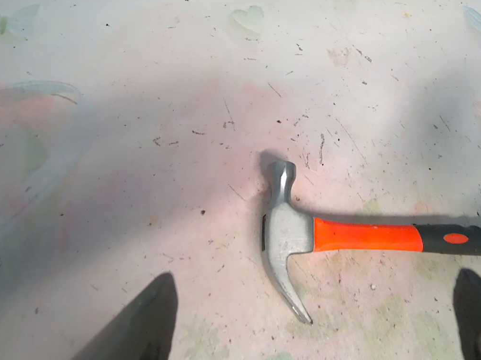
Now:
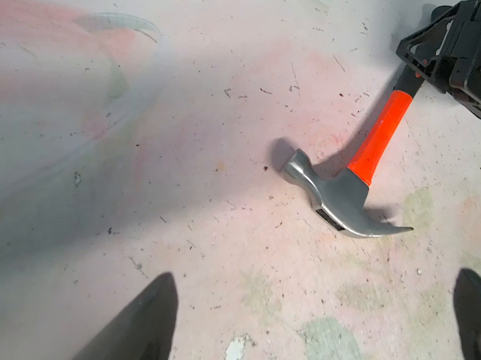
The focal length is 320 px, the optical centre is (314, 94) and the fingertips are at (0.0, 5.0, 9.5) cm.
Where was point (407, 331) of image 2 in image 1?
[365, 350]
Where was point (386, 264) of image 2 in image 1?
[338, 285]
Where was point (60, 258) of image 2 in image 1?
out of view
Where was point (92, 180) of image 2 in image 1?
[13, 261]
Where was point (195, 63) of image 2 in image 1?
[119, 117]
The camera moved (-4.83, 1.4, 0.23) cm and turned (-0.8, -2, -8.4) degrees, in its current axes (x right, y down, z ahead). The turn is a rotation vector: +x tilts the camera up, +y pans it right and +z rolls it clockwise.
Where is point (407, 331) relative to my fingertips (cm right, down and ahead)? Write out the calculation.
Match in image 1: (365, 350)
Lens distortion: small
Corrected for the turn = (365, 350) rotated by (0.8, 2, 8.4) degrees = (338, 349)
Disparity in x = 338 − 407 = -69 px
Pixels from centre = 338 − 314 = 24 px
Depth = (focal length × move right − pixels from centre × move ahead) / disparity = (320 × (-4.83) − 24 × 0.23) / (-69) = (-1545.6 − 5.52) / (-69) = -1551.12 / (-69) = 22.5 cm
Right of the camera ≈ 6.6 cm
Down from the camera ≈ 15.5 cm
Offset = (right, down, depth) − fingertips = (6.6, 15.5, 22.5) − (0.0, 5.0, 9.5) = (6.6, 10.5, 13.0) cm
Is that point where the fingertips would close? no
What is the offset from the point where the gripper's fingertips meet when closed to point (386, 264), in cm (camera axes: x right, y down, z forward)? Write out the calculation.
Match in image 1: (338, 285)
Lens distortion: small
Corrected for the turn = (338, 285) rotated by (0.8, 2, 8.4) degrees = (321, 282)
Disparity in x = 321 − 386 = -65 px
Pixels from centre = 321 − 314 = 7 px
Depth = (focal length × move right − pixels from centre × move ahead) / disparity = (320 × (-4.83) − 7 × 0.23) / (-65) = (-1545.6 − 1.61) / (-65) = -1547.21 / (-65) = 23.8 cm
Right of the camera ≈ 5.4 cm
Down from the camera ≈ 11.8 cm
Offset = (right, down, depth) − fingertips = (5.4, 11.8, 23.8) − (0.0, 5.0, 9.5) = (5.4, 6.8, 14.3) cm
Is that point where the fingertips would close? no
